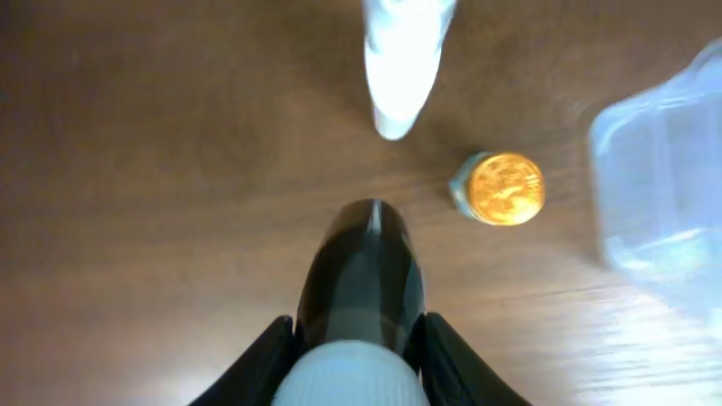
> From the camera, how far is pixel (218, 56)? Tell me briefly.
Measured from the camera, pixel (218, 56) is 0.25 metres away.
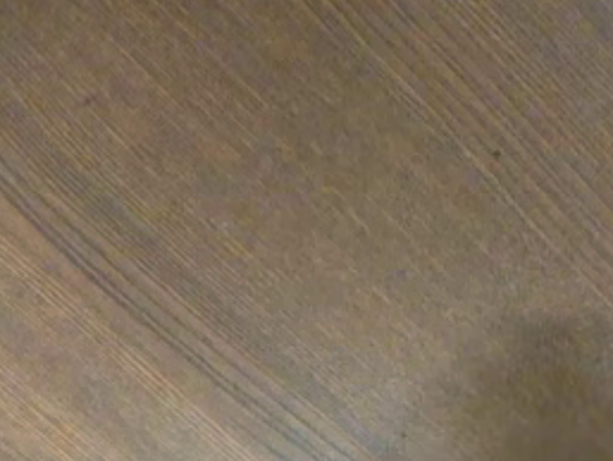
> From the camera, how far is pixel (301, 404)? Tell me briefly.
Measured from the camera, pixel (301, 404) is 0.39 metres away.
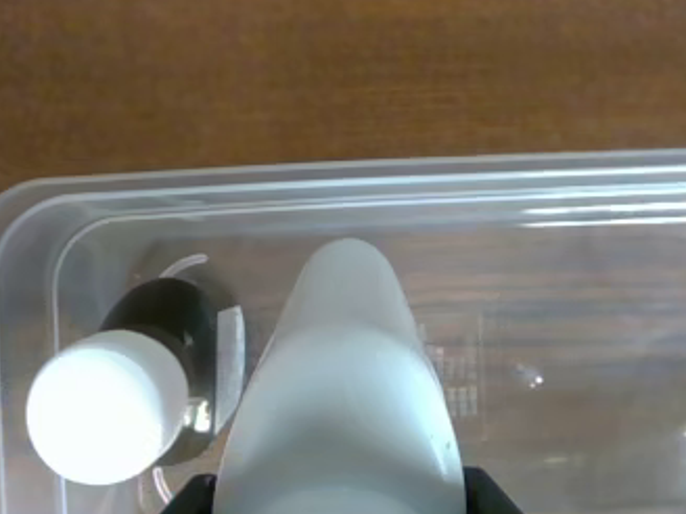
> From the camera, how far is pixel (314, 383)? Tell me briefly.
Measured from the camera, pixel (314, 383) is 0.08 metres away.
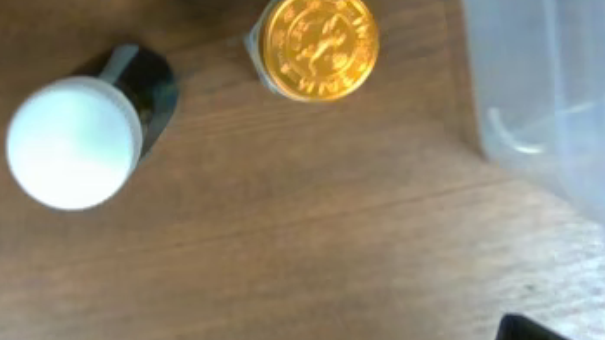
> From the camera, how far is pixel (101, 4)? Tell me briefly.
Measured from the camera, pixel (101, 4) is 0.22 metres away.
